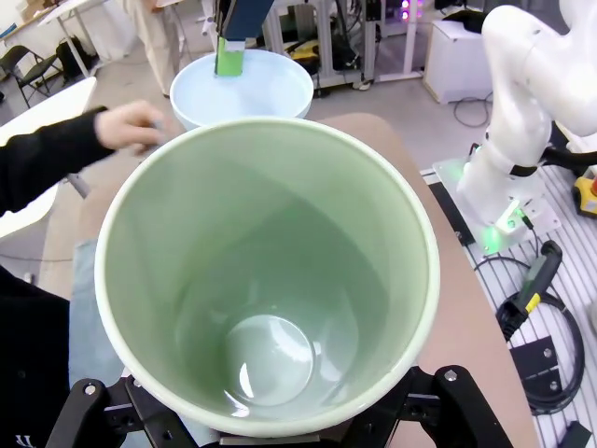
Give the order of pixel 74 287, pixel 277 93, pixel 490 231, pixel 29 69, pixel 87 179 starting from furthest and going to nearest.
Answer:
pixel 29 69
pixel 87 179
pixel 490 231
pixel 74 287
pixel 277 93

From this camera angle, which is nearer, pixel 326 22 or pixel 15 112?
pixel 326 22

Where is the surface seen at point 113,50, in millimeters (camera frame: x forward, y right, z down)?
(2766, -1811, -1832)

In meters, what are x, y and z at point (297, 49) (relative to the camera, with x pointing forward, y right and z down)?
(1.957, 0.036, -1.159)

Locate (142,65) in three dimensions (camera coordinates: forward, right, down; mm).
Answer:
(2641, -1368, -1515)

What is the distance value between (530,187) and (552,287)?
0.202 meters

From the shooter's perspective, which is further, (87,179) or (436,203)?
(87,179)

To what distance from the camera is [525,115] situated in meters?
0.412

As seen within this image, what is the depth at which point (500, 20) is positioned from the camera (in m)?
0.374

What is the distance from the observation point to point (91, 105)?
2.407 m

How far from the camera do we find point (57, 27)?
7.604 feet

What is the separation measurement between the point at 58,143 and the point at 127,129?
101 millimetres

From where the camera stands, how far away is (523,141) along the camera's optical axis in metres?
0.435

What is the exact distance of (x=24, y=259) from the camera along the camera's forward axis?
5.145 ft

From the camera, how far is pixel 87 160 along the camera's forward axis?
0.390 m

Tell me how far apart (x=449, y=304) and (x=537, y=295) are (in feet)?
0.795

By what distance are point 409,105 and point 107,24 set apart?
2857mm

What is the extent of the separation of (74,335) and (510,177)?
75.8 cm

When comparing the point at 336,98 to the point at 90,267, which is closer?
the point at 90,267

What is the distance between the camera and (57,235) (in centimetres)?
165.0

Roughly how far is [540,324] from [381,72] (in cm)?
210.1

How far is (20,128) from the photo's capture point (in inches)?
32.01

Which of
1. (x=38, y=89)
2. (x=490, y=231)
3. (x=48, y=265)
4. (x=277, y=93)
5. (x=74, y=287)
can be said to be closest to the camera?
(x=277, y=93)
